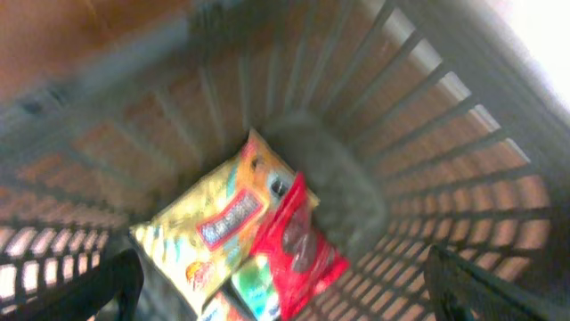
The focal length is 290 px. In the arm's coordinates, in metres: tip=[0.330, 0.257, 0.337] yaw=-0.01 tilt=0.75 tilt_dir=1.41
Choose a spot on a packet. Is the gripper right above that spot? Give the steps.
Packet: at (252, 279)
Going straight down, the gripper lands at: (252, 249)
Offset right in the picture ≈ 0.002 m
Offset up in the picture ≈ -0.035 m
Picture right, in the arm's axes = (cos(yaw), sin(yaw)) = (cos(-0.01), sin(-0.01)) = (1.000, -0.010)
Picture up, in the arm's axes = (-sin(yaw), cos(yaw)) = (0.010, 1.000)
Move = offset right · picture right + offset up · picture up = 0.002 · (1.000, -0.010) + (-0.035) · (0.010, 1.000) = (0.002, -0.035) m
Goal = tip + move = (0.330, 0.257) + (0.002, -0.035) = (0.332, 0.222) m
Length of the move = √(0.002² + (-0.035)²) = 0.035 m
Lined up (within 0.02 m)? 0.035 ≥ 0.02, so no
